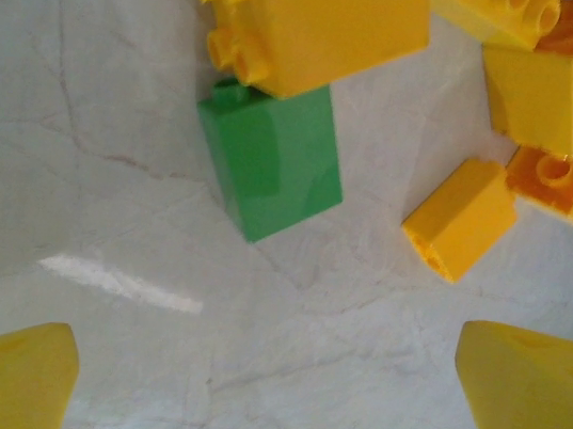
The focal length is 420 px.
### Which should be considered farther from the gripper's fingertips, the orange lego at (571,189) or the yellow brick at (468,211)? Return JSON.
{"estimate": "orange lego"}

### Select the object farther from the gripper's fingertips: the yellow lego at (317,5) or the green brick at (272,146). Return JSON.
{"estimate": "yellow lego"}

